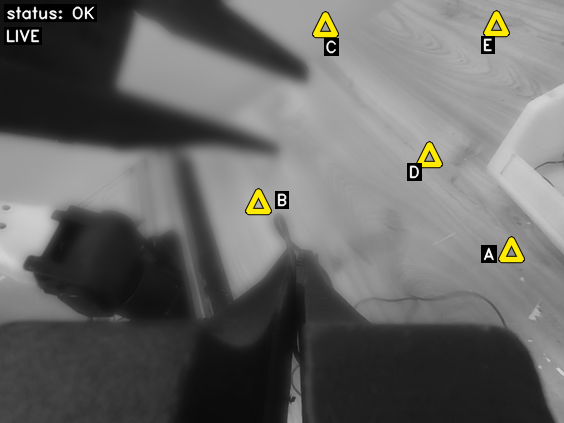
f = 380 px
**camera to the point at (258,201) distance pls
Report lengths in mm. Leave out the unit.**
479

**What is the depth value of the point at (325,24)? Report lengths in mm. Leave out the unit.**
596

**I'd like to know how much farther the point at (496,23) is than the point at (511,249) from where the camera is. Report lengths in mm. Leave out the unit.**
147

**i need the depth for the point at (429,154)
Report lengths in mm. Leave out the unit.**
390

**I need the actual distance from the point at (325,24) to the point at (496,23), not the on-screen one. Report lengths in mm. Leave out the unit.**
257

